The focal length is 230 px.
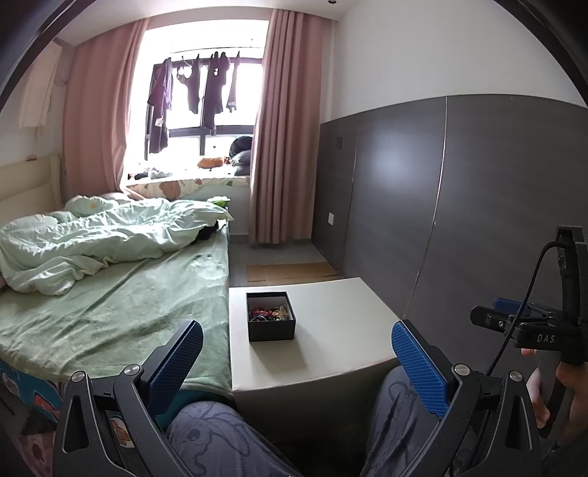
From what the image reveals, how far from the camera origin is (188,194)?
1.79 metres

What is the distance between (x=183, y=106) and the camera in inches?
80.34

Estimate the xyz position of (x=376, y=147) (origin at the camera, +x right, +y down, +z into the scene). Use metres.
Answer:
(0.455, -0.609, 1.117)

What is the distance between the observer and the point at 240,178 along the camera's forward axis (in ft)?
6.15

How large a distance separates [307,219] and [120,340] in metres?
1.86

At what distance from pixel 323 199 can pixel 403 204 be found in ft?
3.22

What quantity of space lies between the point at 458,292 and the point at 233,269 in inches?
57.18

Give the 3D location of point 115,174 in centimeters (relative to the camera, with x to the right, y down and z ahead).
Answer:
(-152.3, -68.4, 137.2)

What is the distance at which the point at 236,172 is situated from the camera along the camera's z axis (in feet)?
6.29

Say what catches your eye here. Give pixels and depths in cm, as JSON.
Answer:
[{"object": "pale counter", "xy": [342, 330], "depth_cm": 51.6}, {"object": "green bed", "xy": [110, 301], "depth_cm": 49.6}]

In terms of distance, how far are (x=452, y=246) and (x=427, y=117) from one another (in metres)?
0.56

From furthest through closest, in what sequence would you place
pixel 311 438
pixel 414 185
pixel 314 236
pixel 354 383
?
pixel 314 236
pixel 414 185
pixel 311 438
pixel 354 383

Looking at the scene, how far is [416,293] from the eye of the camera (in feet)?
2.98

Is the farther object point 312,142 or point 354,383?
point 312,142

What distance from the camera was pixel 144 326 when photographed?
1.446ft

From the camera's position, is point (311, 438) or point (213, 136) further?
point (213, 136)

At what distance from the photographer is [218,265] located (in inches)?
31.49

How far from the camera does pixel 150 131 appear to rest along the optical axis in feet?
5.60
